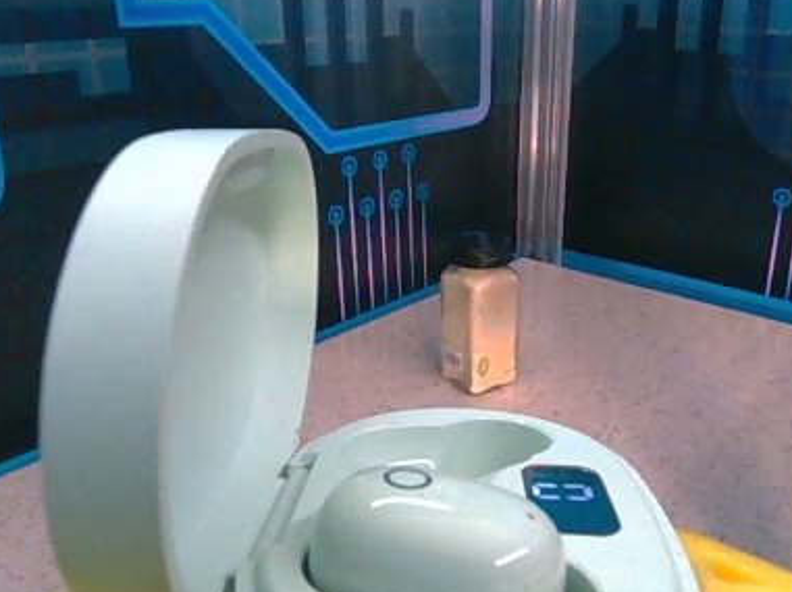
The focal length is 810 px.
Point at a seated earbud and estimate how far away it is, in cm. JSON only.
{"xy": [408, 541], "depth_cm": 6.2}
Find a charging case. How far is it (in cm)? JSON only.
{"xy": [188, 493], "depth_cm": 6.9}
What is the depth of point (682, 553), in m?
0.072
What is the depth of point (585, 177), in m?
0.869
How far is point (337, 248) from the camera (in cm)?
70.0
